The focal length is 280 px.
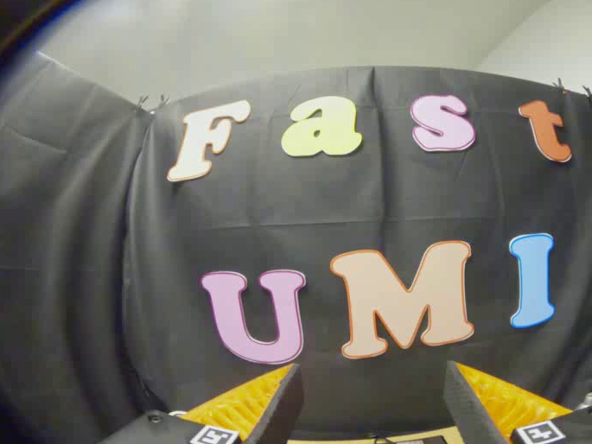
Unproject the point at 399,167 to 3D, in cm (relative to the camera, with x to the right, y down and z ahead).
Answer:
(26.5, -17.3, 70.4)

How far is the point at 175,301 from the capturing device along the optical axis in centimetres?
76.0

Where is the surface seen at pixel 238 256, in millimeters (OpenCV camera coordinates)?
(-154, 101, 740)

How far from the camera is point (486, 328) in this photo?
1.790 feet

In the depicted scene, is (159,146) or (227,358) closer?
(227,358)

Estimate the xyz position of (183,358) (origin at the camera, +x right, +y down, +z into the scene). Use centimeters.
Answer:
(-37.1, 43.8, 71.2)

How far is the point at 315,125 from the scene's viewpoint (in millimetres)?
805

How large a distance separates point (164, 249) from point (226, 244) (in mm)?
230

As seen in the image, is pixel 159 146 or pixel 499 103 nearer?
pixel 499 103

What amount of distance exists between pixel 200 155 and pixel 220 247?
0.363 m

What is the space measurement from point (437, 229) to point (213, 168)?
0.678 metres

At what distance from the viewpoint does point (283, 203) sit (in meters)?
0.748

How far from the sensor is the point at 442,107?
2.447 ft

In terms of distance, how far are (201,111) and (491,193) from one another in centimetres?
100.9

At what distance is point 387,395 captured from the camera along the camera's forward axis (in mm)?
561

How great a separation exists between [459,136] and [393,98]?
0.817 feet

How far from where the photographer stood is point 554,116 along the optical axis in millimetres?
654

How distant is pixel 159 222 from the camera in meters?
0.843

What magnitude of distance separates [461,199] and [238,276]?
63.1 cm

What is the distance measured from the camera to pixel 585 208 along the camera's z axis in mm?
552

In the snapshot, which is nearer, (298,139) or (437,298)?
(437,298)
